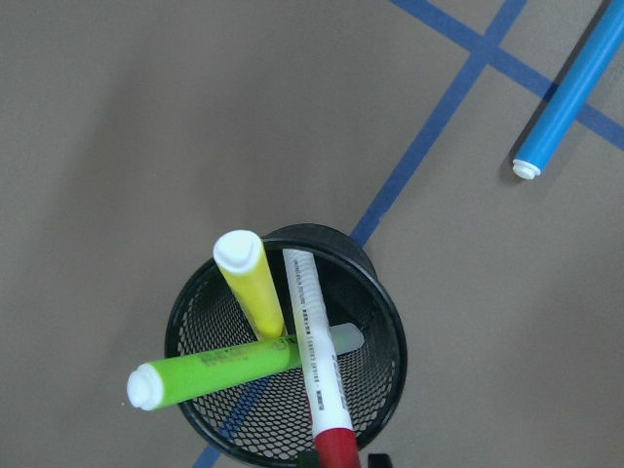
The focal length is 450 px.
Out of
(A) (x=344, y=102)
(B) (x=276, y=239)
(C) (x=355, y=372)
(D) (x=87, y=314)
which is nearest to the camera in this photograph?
(B) (x=276, y=239)

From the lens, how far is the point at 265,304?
0.173 meters

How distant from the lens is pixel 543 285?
25.0 centimetres

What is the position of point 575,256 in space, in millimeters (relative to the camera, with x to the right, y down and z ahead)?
(144, 12, 247)

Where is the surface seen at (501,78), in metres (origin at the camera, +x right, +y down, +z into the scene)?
(0.101, -0.084, 0.241)

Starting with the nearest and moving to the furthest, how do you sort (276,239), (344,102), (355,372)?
1. (276,239)
2. (355,372)
3. (344,102)

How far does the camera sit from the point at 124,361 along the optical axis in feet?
0.910

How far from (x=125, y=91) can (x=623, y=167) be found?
0.278 metres

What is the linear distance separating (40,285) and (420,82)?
254 millimetres

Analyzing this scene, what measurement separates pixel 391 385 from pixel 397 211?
110 mm

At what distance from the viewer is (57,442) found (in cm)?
28.7

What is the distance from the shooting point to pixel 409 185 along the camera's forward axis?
0.251 metres

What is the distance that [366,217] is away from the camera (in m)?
0.255

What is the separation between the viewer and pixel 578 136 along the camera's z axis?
241 mm

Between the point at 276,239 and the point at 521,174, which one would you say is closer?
the point at 276,239

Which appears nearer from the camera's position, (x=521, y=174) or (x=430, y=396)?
(x=521, y=174)

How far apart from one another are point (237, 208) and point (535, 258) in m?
0.169

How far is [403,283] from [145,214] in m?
0.155

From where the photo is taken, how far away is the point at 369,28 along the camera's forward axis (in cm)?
24.4

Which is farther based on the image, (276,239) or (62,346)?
(62,346)

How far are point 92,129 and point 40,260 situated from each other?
0.285 feet

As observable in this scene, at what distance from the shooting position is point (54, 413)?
28.5cm

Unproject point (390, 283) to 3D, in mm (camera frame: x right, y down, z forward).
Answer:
(45, 27, 258)
